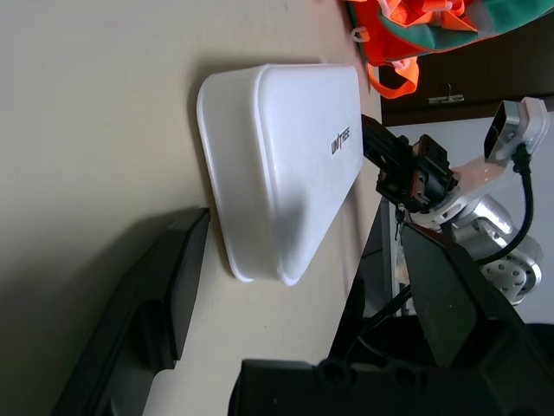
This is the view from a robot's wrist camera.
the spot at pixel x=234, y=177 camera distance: 4.9 in
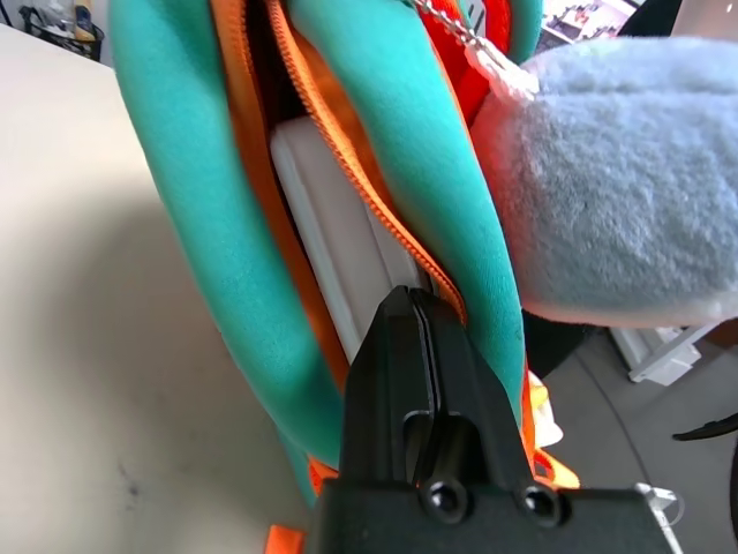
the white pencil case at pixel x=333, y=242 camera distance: 4.7 in
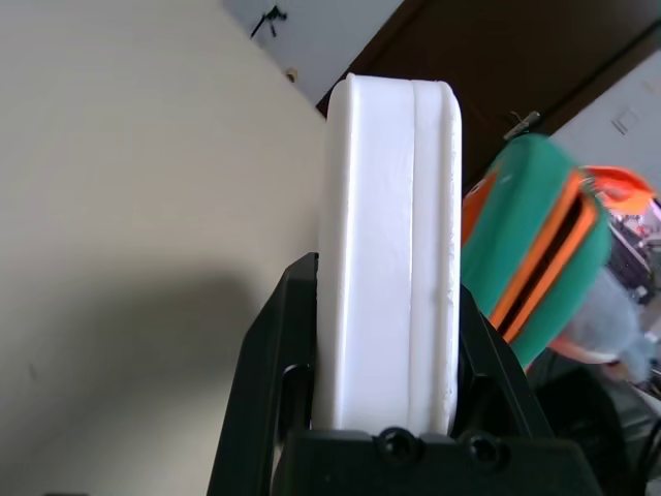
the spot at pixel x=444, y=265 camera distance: 3.2 in
